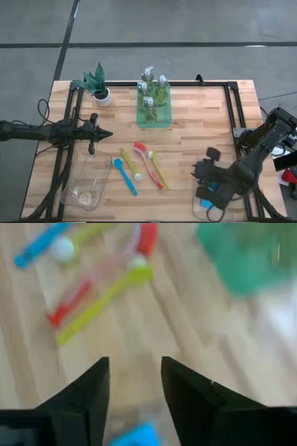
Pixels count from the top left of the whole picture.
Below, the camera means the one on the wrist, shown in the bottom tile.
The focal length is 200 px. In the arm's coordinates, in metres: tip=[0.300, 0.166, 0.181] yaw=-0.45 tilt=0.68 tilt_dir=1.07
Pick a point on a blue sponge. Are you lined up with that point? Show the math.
Blue sponge: pixel (134, 435)
Where the gripper would land, going straight down: (123, 389)
Gap right in the image: about 0.015 m
Gap up in the image: about -0.063 m
Image right, in the arm's axes = (cos(yaw), sin(yaw)) = (cos(-0.45), sin(-0.45)) = (0.900, -0.435)
Image up, in the arm's axes = (-sin(yaw), cos(yaw)) = (0.435, 0.900)
Move = gap right * image right + gap up * image up = 0.015 * (0.900, -0.435) + (-0.063) * (0.435, 0.900) = (-0.014, -0.063) m
Goal = tip + move = (0.300, 0.166) + (-0.014, -0.063) = (0.286, 0.103) m
Distance to move = sqrt((-0.014)^2 + (-0.063)^2) = 0.065 m
Lined up (within 0.02 m)? 0.065 >= 0.02, so no
